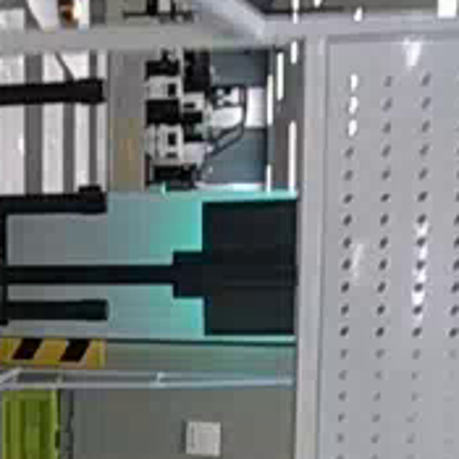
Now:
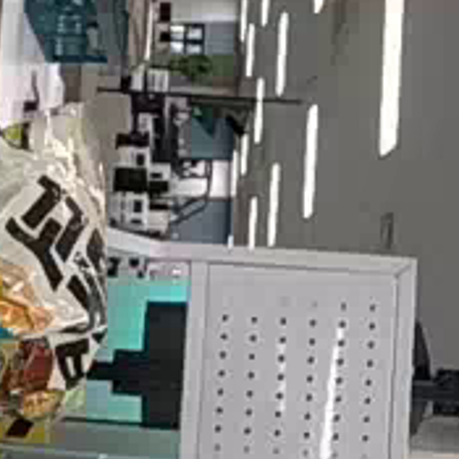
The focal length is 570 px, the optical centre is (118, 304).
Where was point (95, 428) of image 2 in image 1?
[150, 351]
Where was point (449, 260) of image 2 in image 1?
out of view
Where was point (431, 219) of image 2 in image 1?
out of view
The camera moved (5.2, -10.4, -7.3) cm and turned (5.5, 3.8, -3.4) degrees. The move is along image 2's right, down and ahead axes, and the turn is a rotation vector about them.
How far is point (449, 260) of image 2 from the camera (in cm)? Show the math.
Match in image 1: out of view, so can't triangulate
Depth ≈ 308.1 cm
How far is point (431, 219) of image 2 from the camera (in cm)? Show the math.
Match in image 1: out of view, so can't triangulate
Depth ≈ 334.2 cm
